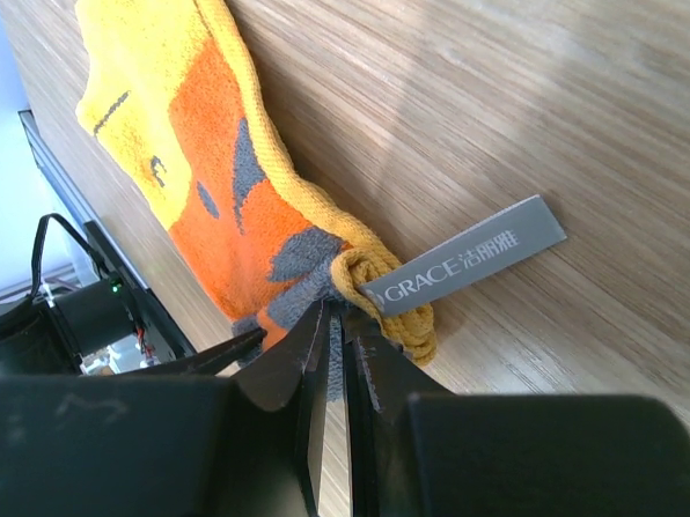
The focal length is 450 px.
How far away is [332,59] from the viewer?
0.128 meters

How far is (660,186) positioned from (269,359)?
0.263ft

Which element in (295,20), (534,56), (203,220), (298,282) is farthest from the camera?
(203,220)

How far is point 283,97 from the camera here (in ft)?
0.499

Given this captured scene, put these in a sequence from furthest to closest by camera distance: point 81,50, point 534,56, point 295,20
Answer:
point 81,50 > point 295,20 > point 534,56

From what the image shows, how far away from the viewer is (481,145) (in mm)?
104

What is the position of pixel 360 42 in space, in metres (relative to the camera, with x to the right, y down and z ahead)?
(0.004, -0.057, 0.118)

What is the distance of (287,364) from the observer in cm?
8.9

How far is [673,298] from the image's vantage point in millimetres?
86

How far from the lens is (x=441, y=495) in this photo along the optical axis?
0.108 feet

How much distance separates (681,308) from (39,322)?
0.440 meters

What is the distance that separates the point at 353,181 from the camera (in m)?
0.143

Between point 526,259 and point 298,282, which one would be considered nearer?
point 526,259

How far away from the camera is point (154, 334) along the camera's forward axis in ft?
1.421

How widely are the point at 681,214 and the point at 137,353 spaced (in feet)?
1.808

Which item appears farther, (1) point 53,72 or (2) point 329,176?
(1) point 53,72

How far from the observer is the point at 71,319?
1.326ft

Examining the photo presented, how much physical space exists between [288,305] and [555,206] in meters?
0.104

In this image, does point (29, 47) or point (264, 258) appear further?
point (29, 47)

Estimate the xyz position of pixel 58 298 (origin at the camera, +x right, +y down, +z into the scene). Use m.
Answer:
(-0.265, 0.037, 0.416)

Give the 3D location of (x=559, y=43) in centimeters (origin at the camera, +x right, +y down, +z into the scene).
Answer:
(4.0, -4.0, 8.3)

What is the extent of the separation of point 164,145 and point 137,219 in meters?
0.165

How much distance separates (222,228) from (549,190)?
0.147 m
